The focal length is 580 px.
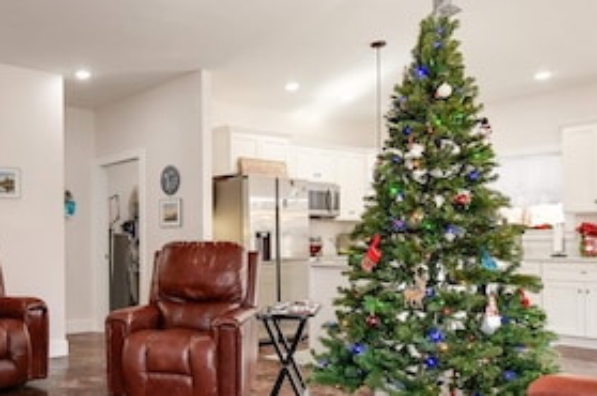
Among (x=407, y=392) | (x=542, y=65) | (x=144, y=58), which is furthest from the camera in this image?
(x=542, y=65)

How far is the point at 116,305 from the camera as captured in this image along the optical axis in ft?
20.7

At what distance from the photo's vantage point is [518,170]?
737cm

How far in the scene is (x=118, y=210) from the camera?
6336 mm

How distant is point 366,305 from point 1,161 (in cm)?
344

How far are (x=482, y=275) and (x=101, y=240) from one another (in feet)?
15.4

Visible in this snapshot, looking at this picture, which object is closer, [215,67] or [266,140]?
[215,67]

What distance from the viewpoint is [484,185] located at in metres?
3.02

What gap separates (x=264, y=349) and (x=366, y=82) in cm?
281

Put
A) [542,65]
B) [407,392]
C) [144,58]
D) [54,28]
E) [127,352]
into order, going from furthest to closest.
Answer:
[542,65] → [144,58] → [54,28] → [127,352] → [407,392]

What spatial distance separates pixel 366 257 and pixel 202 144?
2.75 meters

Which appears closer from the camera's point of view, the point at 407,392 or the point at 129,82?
the point at 407,392

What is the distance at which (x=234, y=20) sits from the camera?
422 cm

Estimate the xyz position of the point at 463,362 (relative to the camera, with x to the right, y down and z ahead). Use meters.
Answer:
(0.68, 0.73, 2.74)

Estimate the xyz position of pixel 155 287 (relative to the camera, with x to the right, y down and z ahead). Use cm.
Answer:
(-101, 63, 392)

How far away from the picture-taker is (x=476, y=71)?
607 cm

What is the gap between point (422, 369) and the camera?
281cm

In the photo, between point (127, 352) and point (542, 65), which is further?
point (542, 65)

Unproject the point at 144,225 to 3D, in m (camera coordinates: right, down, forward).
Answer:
(-1.61, 0.29, 5.82)

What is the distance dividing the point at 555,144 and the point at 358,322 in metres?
4.90

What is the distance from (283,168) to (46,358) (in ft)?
11.7

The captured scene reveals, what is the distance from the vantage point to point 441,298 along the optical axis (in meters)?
2.83

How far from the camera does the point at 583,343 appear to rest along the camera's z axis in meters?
6.29
